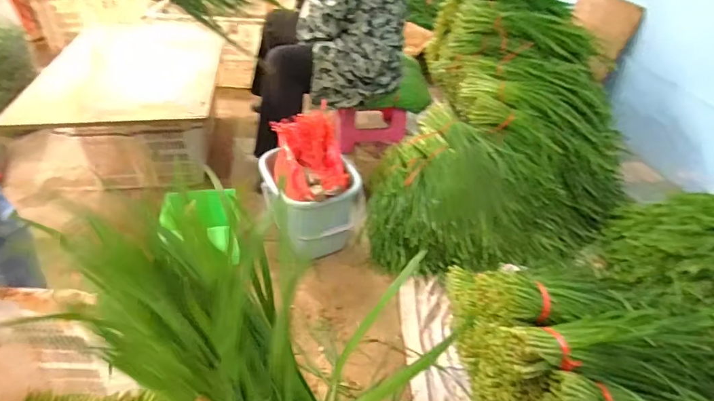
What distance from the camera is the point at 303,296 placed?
1185 millimetres

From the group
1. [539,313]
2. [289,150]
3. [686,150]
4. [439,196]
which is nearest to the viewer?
[539,313]

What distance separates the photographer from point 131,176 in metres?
1.51

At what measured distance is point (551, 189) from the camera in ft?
4.73

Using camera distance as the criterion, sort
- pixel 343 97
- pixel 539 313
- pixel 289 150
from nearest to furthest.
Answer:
pixel 539 313 < pixel 289 150 < pixel 343 97

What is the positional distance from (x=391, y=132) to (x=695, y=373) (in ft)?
3.97

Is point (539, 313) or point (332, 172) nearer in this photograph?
point (539, 313)

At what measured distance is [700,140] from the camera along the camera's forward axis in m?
1.69

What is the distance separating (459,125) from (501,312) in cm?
72.3

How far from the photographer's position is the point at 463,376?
3.482 feet

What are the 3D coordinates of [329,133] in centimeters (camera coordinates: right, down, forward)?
(-8.5, -19.0, 127.8)

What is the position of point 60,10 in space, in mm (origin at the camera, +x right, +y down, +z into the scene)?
(-1610, -1031, 2290)

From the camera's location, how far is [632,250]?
1.29 m

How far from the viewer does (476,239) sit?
131.5cm

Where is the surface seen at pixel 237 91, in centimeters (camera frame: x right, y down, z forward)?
(-59.6, -53.0, 215.0)

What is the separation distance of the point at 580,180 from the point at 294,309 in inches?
38.25

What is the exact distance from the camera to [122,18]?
2279 millimetres

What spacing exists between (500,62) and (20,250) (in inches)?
61.08

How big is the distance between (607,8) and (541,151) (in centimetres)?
99.4

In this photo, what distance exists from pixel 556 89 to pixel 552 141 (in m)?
0.17

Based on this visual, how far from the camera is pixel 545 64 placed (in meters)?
1.51

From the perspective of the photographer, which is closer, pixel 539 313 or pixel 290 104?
pixel 539 313

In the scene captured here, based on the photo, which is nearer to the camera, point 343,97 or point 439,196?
point 439,196
